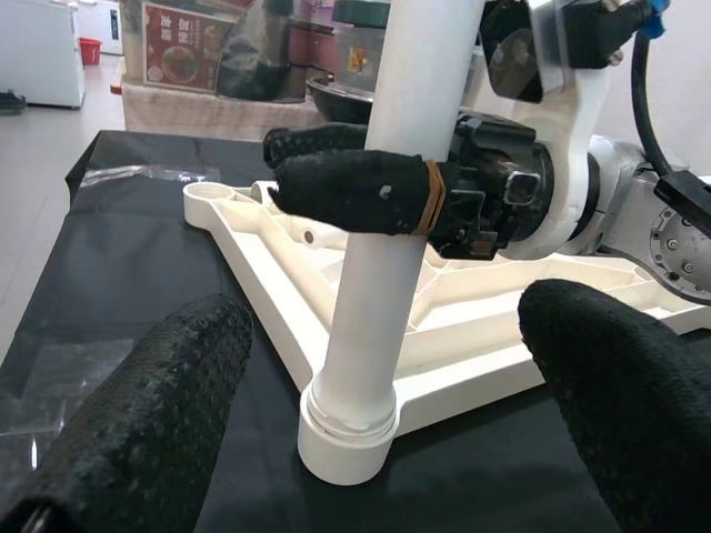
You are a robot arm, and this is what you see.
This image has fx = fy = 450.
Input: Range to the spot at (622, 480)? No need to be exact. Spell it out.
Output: Seven centimetres.
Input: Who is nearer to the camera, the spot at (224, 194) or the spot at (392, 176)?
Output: The spot at (392, 176).
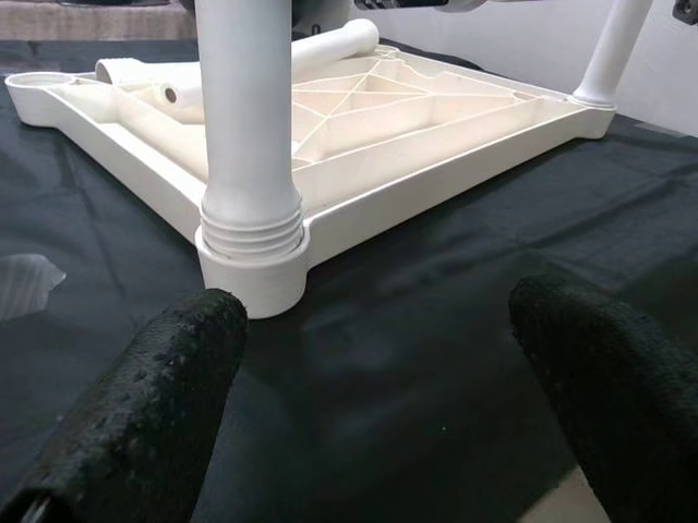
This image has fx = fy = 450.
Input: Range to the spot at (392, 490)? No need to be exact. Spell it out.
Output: Sixteen centimetres.
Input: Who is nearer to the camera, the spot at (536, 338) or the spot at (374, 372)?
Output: The spot at (536, 338).
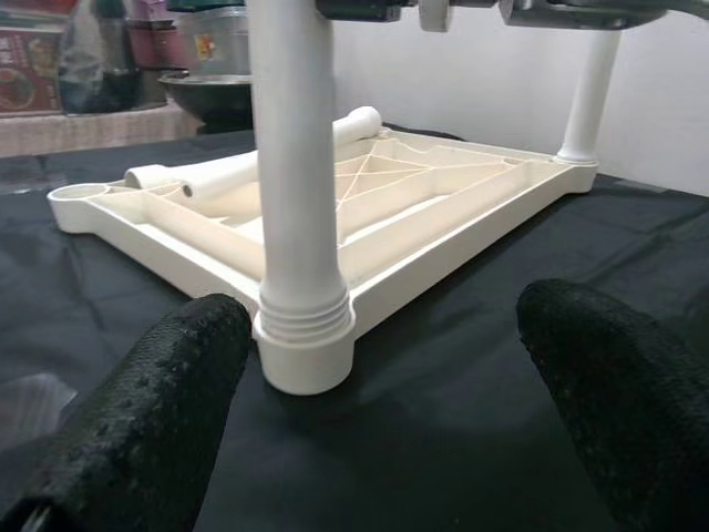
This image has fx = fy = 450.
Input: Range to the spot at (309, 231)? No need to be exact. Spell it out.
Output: Nineteen centimetres.
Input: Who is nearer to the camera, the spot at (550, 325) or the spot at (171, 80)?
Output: The spot at (550, 325).
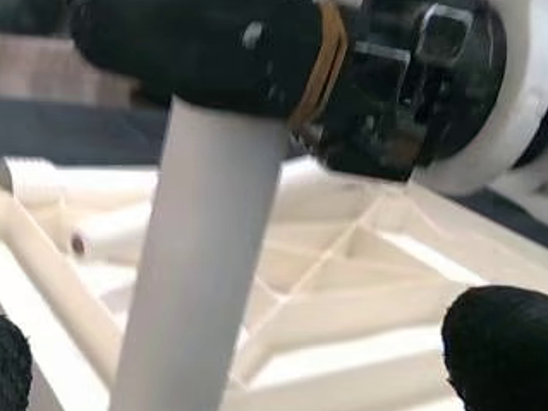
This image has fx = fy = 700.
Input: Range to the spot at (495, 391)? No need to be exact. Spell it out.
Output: Nine centimetres.
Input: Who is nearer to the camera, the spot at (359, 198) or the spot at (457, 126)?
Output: The spot at (457, 126).
